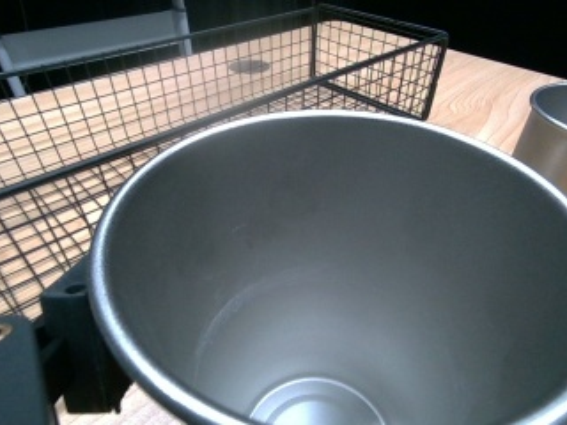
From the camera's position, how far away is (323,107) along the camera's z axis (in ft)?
1.231

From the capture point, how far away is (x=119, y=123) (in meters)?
0.349

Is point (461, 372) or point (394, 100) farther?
point (394, 100)

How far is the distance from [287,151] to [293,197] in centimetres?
1.3

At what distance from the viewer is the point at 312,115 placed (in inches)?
3.52

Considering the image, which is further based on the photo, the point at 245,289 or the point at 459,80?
the point at 459,80

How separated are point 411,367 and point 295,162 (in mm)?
65

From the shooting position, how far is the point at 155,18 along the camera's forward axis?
5.605 ft

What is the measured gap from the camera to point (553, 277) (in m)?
0.065

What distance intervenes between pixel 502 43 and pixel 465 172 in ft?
3.799

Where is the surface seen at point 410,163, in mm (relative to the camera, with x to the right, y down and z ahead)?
(30, -12, 91)

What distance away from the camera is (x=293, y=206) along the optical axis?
0.102m

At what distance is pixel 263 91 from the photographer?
407 mm

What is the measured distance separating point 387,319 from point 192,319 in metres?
0.056

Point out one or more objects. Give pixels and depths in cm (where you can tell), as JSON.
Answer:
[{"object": "small grey disc", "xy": [248, 64], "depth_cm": 47.1}, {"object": "black wire basket", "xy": [93, 160]}]

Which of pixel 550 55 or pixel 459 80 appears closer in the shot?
pixel 459 80

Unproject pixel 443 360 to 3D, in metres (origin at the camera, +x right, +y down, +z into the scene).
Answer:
(0.040, 0.037, 0.094)

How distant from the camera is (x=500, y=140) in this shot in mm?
328
